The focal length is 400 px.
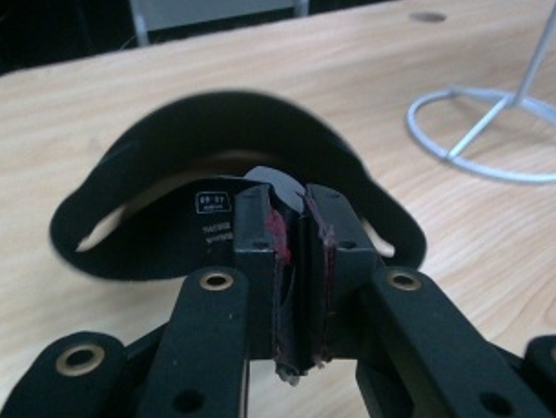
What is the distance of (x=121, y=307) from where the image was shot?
20.1cm

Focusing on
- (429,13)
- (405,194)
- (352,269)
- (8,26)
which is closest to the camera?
(352,269)

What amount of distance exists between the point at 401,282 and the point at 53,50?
5.947ft

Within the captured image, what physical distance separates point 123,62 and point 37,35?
1409 mm

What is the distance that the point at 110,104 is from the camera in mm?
360

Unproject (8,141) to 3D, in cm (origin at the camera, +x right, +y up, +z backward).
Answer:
(-22.7, 5.7, -31.4)

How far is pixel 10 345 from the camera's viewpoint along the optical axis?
182 millimetres

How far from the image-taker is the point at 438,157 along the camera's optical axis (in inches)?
11.96

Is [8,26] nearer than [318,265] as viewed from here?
No

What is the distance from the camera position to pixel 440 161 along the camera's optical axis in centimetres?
30.1

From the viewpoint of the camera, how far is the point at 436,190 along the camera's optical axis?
0.902ft

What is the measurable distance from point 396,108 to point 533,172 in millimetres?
120

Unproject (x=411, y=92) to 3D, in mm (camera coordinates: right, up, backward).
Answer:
(125, 111, -383)

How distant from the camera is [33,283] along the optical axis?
0.209 metres

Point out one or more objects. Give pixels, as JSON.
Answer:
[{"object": "visor", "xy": [226, 123]}]

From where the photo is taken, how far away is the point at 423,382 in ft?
0.178

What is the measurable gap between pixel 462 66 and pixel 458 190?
0.716ft

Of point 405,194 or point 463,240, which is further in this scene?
point 405,194
